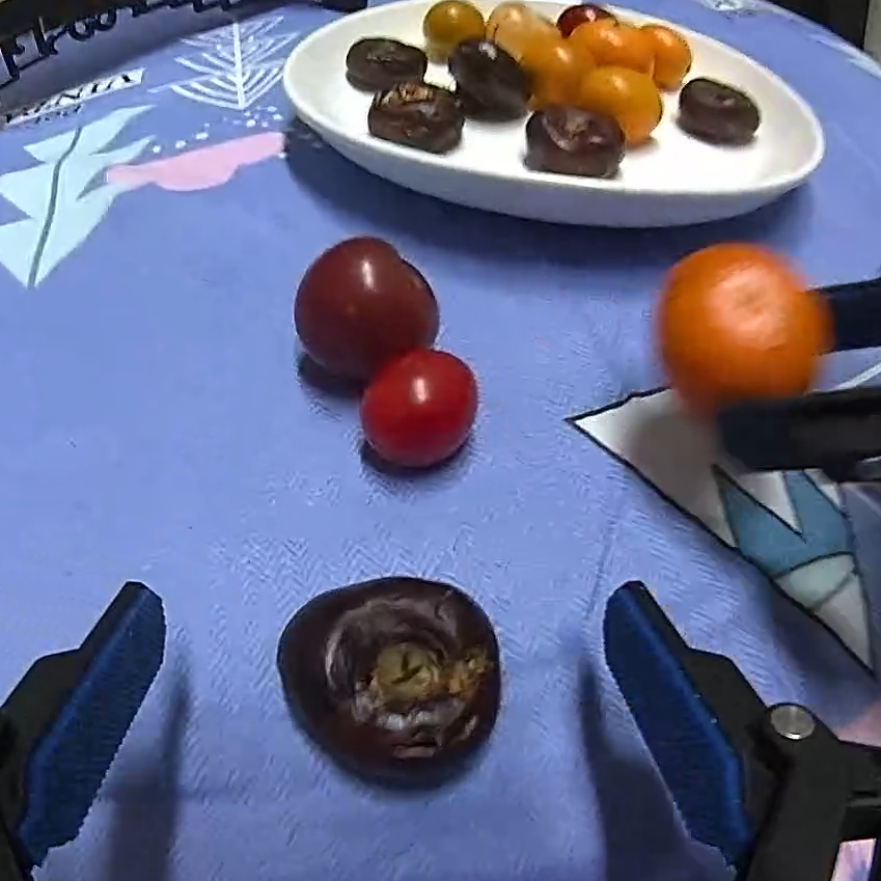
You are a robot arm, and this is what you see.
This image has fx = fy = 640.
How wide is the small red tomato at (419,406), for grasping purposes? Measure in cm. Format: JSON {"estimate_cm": 2.8}
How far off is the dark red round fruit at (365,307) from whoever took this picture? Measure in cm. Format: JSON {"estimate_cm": 16.2}
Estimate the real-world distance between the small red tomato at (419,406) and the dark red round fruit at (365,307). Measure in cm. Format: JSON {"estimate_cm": 3.0}
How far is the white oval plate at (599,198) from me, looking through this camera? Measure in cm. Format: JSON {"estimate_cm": 18.3}
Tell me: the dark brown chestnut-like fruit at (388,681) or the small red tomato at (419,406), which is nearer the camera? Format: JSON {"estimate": "dark brown chestnut-like fruit"}
